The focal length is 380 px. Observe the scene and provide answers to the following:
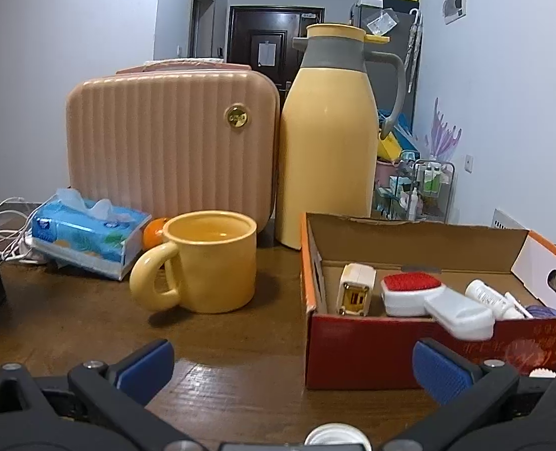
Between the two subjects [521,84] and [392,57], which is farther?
[521,84]

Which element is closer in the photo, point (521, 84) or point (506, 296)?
point (506, 296)

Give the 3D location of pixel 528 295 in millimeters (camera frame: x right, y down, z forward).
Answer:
(329, 88, 408)

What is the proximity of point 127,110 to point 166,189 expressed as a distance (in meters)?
0.123

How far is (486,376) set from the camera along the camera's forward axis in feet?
0.269

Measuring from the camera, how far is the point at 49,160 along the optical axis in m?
2.719

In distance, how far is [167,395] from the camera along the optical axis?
25.3 cm

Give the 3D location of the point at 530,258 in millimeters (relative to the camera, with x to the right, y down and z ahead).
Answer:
(346, 41, 431)

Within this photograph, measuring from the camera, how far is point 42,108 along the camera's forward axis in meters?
2.573

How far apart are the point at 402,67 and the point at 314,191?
21.9 centimetres

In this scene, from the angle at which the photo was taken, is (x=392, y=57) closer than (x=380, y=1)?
Yes

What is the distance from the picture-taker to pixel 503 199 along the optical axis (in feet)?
4.612

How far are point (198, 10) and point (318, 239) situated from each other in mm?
3997

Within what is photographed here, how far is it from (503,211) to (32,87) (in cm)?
342.1

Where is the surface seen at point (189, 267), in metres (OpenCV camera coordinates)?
(-0.083, 0.039, 0.344)

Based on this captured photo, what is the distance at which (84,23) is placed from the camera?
2337 mm

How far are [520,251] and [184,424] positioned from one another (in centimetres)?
48.0

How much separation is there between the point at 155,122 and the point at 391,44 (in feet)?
9.267

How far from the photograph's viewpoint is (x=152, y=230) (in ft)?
1.468

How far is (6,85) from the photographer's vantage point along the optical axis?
2514mm

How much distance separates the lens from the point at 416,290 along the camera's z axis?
0.287 m

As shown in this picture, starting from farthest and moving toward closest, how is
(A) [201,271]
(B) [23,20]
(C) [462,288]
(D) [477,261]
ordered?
(B) [23,20], (D) [477,261], (C) [462,288], (A) [201,271]

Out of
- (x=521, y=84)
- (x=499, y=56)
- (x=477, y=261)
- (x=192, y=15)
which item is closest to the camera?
(x=477, y=261)
